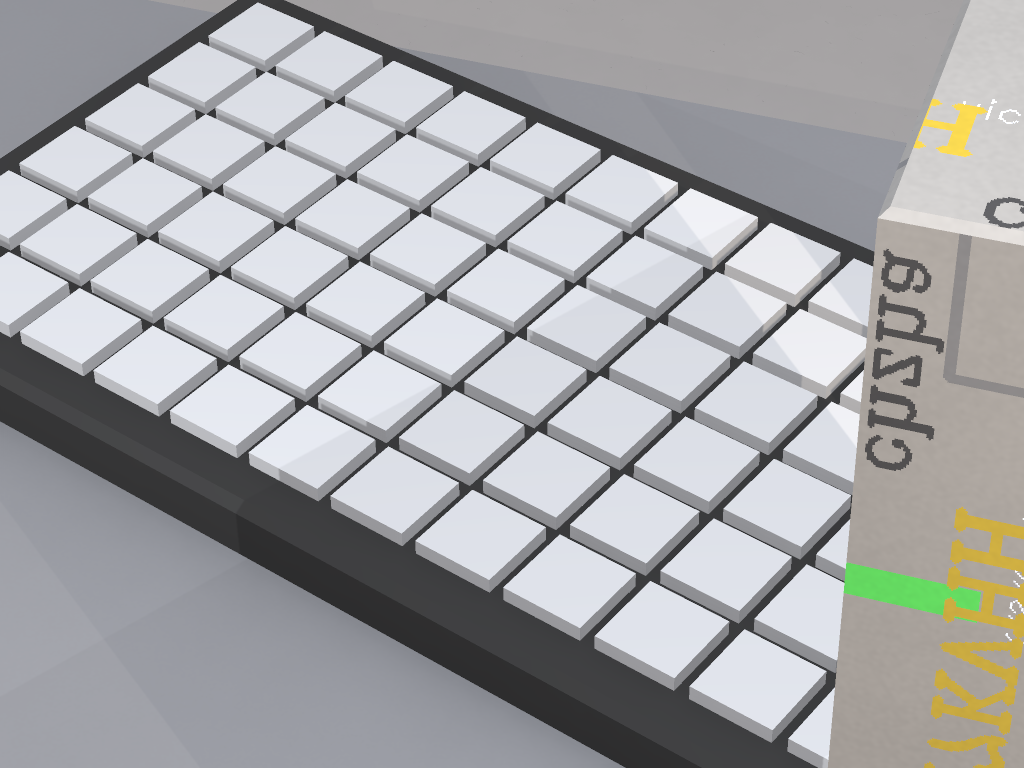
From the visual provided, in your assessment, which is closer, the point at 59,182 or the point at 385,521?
the point at 385,521

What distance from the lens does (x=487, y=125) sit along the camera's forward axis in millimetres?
570

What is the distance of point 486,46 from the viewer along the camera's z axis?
2.192 m

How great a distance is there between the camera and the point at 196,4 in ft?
7.360

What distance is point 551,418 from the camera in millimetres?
506

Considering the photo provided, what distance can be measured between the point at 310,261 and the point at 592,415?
0.230 feet

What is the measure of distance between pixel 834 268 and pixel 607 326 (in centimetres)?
4.9

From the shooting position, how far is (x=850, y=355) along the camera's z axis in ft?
1.684

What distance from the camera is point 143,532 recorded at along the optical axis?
19.87 inches

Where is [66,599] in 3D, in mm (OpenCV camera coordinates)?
(-79, 38, 492)

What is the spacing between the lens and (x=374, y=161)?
56.1 cm

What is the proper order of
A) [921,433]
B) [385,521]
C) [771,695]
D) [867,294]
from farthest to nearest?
[867,294], [385,521], [771,695], [921,433]

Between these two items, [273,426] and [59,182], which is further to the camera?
[59,182]

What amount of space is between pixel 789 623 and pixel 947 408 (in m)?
0.230

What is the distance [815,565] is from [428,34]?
1.762m

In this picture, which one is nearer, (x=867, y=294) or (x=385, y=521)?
(x=385, y=521)

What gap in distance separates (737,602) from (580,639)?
1.06 inches

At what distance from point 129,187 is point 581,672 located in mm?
157

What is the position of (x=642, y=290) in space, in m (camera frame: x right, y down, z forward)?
(0.025, -0.018, 0.529)

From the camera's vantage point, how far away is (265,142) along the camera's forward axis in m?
0.572

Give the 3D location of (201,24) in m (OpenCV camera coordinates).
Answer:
(-0.067, -0.078, 0.605)

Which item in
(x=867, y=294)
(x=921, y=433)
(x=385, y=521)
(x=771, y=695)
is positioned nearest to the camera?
(x=921, y=433)

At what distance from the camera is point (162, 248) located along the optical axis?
0.540 metres
